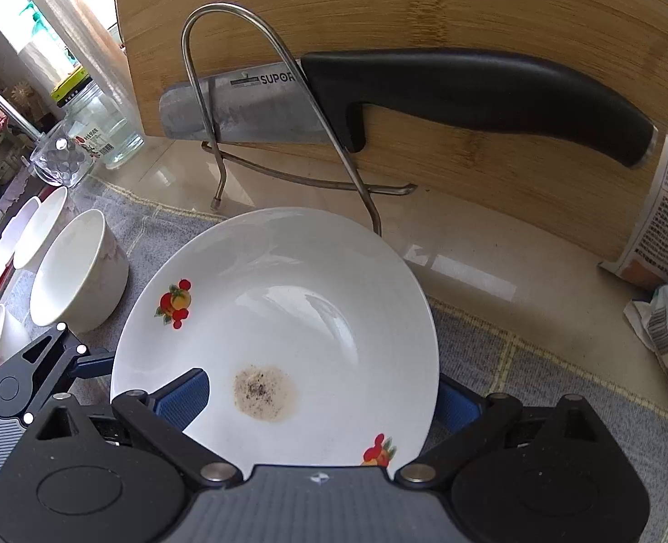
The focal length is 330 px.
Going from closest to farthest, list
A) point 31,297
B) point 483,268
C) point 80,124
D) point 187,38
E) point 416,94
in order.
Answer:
point 416,94 → point 187,38 → point 483,268 → point 31,297 → point 80,124

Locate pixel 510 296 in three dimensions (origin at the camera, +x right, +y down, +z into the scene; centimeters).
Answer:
(9.3, 1.2, 16.1)

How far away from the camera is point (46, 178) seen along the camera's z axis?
1.303ft

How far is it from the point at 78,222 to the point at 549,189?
333 mm

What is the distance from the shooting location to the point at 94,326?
0.220m

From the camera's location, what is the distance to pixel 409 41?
0.107 meters

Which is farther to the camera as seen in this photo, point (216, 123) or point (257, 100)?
point (216, 123)

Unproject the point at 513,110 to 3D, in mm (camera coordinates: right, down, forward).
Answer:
(56, -51, 86)

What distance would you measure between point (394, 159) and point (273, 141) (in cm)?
7.1

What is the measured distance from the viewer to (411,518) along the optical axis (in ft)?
0.137

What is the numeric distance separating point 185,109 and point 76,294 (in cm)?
14.7

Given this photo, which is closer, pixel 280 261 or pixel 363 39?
pixel 363 39

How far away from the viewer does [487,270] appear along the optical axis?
6.77 inches

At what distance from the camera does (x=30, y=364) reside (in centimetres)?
14.6

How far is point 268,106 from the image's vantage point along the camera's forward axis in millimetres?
155

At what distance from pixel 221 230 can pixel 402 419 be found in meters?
0.145

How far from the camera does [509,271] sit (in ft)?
0.551

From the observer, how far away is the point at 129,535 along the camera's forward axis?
0.032 metres

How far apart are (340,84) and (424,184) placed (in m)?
0.056

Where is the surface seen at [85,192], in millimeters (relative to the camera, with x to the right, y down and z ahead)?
(-346, -118, 374)

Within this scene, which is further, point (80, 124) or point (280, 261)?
point (80, 124)

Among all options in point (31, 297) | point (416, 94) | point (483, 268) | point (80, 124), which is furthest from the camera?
point (80, 124)

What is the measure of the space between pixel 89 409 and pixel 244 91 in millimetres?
159
